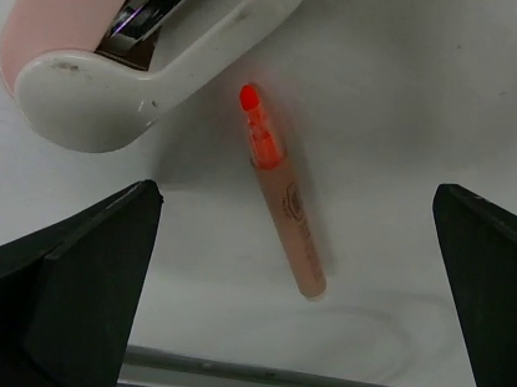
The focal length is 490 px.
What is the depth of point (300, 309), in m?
0.213
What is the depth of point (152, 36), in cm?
9.6
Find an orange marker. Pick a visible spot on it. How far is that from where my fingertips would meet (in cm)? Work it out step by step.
Where the fingertips would meet: at (293, 191), depth ≈ 14.9 cm
Orange marker: at (270, 162), depth ≈ 13.7 cm
Ahead = object depth − fingertip depth = 13.7 − 14.9 = -1.2 cm
Right of the fingertips ≈ -0.6 cm
Down from the fingertips ≈ -1.0 cm
Total distance = √(ahead² + right² + down²) = √((-1.2)² + (-0.6)² + (-1.0)²) = 1.7 cm
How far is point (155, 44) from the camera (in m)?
0.096
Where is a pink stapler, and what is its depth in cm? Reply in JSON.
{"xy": [141, 0], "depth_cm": 8.7}
